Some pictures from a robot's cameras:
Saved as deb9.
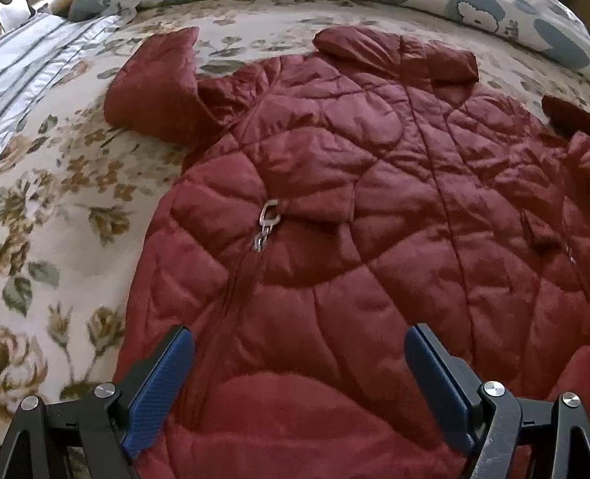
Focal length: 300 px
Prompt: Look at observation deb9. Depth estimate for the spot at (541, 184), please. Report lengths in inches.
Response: 10.6 inches.

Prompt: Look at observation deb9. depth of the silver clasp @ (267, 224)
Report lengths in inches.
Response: 9.1 inches.

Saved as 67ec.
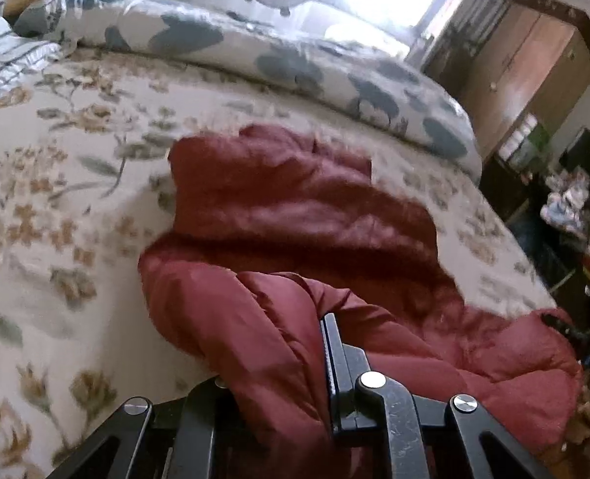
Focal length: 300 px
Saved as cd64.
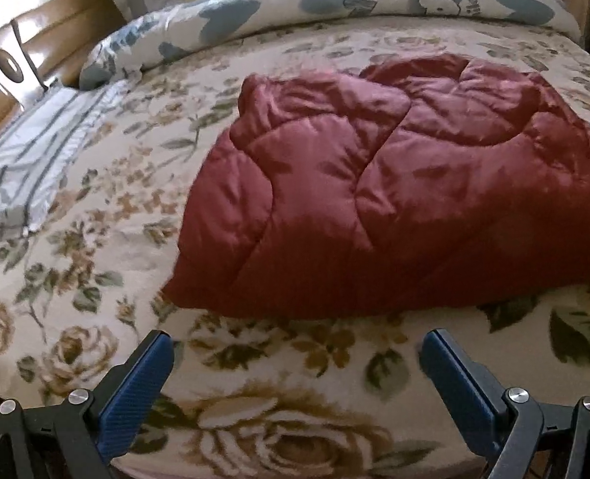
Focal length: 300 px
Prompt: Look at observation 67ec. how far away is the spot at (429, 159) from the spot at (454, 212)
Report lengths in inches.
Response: 14.0 inches.

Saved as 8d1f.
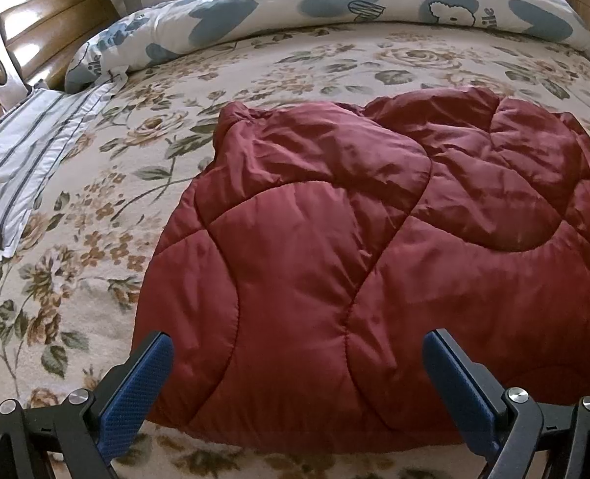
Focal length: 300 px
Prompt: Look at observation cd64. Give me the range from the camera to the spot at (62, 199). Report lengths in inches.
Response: 21.0 inches.

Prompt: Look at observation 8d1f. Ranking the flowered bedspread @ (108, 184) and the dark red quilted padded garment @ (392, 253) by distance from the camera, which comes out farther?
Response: The flowered bedspread.

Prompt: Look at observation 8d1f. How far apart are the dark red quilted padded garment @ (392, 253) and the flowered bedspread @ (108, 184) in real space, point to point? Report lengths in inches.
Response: 19.4 inches.

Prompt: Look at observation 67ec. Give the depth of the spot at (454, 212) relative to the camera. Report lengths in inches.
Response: 33.4 inches.

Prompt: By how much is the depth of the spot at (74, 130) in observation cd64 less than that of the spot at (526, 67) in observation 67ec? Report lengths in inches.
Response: 38.2 inches.

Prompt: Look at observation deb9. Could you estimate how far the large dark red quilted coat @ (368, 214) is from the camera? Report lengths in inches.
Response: 9.1 inches.

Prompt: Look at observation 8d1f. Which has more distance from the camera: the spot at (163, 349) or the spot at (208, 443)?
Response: The spot at (208, 443).

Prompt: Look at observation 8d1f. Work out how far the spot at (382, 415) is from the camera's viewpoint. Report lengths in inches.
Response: 5.5 inches.

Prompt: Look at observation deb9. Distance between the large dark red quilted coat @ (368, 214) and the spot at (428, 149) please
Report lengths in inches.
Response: 4.9 inches.

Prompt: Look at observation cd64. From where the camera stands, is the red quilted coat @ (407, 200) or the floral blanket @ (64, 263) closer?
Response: The red quilted coat.

